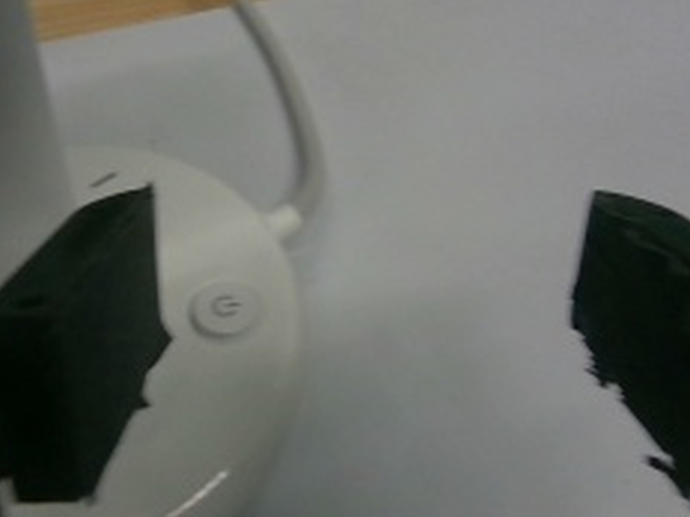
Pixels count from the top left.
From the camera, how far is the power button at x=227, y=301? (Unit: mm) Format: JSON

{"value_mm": 156}

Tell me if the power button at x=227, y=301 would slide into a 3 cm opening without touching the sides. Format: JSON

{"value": true}

